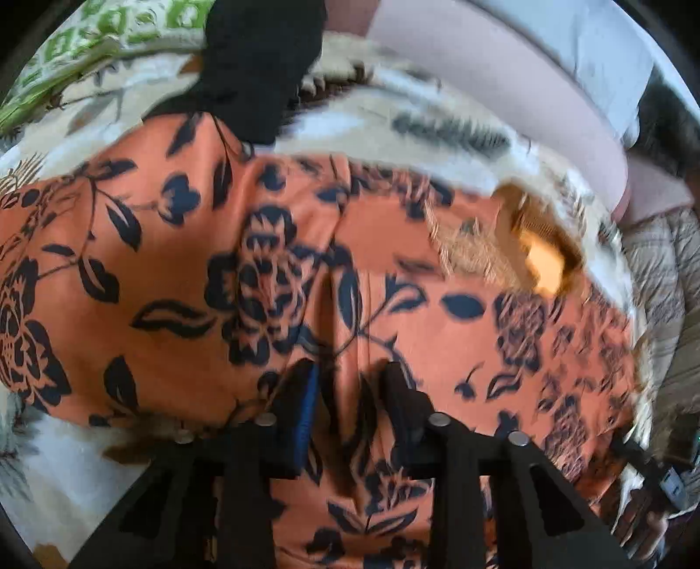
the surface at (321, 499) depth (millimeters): 90
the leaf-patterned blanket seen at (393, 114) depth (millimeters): 229
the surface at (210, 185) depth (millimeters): 115
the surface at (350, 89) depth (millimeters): 219
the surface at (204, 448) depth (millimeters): 64
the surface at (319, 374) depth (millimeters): 114
